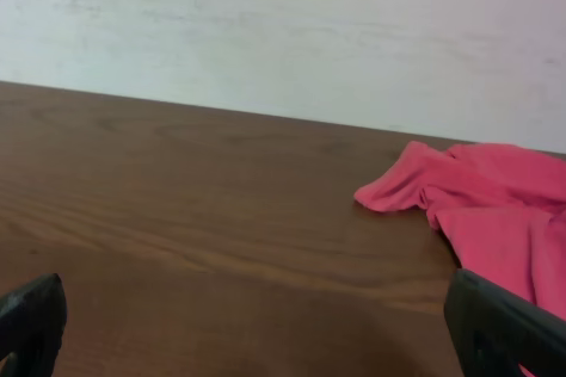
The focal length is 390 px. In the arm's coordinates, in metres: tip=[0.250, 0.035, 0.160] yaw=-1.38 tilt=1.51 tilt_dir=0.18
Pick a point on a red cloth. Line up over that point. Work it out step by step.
Red cloth: pixel (537, 227)
Spot straight below the gripper: below the picture
Offset right in the picture ≈ 0.253 m
Offset up in the picture ≈ 0.203 m
Picture right, in the arm's axes = (cos(yaw), sin(yaw)) = (cos(-1.38), sin(-1.38)) = (0.190, -0.982)
Picture up, in the arm's axes = (-sin(yaw), cos(yaw)) = (0.982, 0.190)
Move = offset right × picture right + offset up × picture up = 0.253 × (0.190, -0.982) + 0.203 × (0.982, 0.190) = (0.247, -0.210) m
Target = tip + move = (0.250, 0.035) + (0.247, -0.210) = (0.497, -0.175) m
Length of the move = √(0.247² + (-0.210)²) = 0.324 m
Lined up before moving (within 0.02 m)? 0.324 ≥ 0.02, so no
